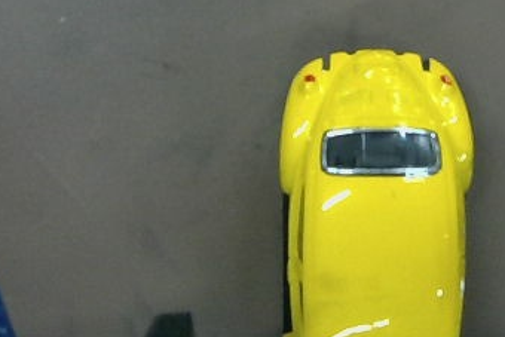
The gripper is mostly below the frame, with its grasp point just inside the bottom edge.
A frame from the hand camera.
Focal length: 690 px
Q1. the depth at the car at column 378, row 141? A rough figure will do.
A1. 0.15 metres.

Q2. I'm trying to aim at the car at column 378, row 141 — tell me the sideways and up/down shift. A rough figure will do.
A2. Left: 0.01 metres; up: 0.05 metres.

